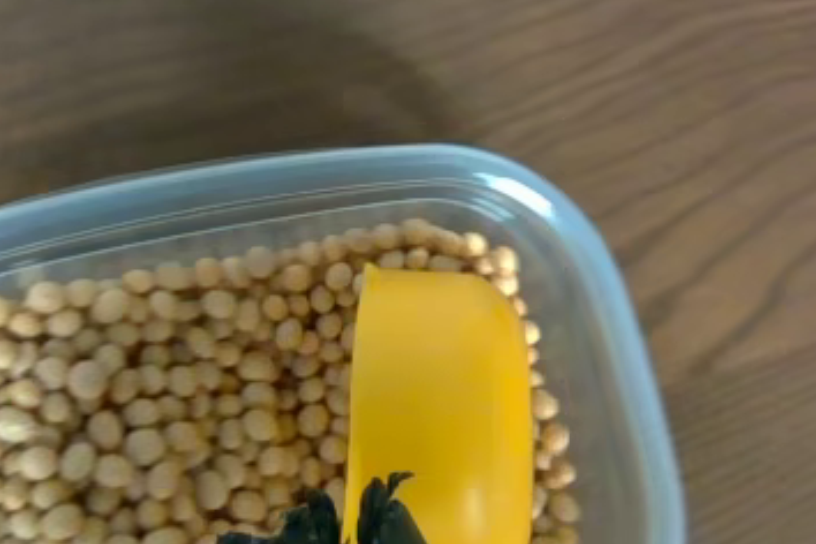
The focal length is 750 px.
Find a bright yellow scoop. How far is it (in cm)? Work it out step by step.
Pixel: (439, 402)
Edges: (351, 430), (530, 438)
Apparent size = √((530 − 351)² + (438 − 430)²) = 179 px
True size ≈ 3.2 cm
Depth = focal length × true size / apparent size = 750 × 3.2 / 179 = 13.4 cm
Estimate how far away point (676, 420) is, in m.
0.235
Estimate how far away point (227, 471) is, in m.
0.148
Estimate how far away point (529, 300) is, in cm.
16.9
